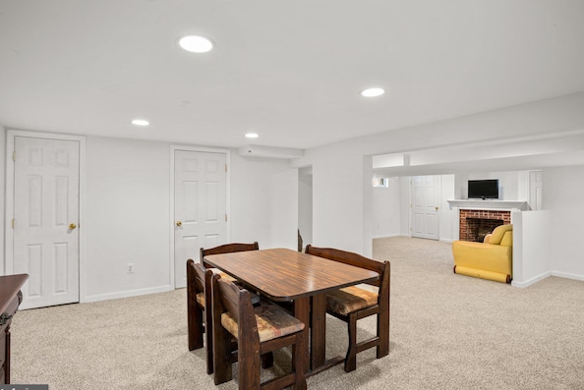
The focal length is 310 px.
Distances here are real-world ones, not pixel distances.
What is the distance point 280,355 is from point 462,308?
228 cm

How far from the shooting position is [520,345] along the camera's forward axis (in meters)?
2.69

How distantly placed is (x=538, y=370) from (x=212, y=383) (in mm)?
2368

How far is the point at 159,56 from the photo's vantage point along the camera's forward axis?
1.63 metres

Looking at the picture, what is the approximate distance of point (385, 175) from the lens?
7703mm

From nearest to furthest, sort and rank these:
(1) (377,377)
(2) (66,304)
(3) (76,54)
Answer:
(3) (76,54), (1) (377,377), (2) (66,304)

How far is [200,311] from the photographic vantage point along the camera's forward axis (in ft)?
8.78

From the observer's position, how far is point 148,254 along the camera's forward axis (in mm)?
4229

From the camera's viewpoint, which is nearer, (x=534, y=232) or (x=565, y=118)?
(x=565, y=118)

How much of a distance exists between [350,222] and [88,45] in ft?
10.6

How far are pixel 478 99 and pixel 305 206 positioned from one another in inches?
160

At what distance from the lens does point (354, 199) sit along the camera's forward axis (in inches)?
156

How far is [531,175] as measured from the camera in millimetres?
7245

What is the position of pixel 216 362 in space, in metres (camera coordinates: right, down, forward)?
(-0.51, 1.15, 2.14)

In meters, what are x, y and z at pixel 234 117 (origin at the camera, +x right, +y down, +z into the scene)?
(-0.53, -0.72, 2.93)

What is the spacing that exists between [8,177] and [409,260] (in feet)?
20.9

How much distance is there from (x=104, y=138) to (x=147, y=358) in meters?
2.74

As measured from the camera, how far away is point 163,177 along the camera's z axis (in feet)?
14.2

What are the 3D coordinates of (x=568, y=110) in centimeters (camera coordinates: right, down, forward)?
(198, -60, 222)

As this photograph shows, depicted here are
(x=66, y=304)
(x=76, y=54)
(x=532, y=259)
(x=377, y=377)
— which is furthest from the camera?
(x=532, y=259)

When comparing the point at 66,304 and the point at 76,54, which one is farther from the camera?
the point at 66,304

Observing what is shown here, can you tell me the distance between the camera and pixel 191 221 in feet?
14.9
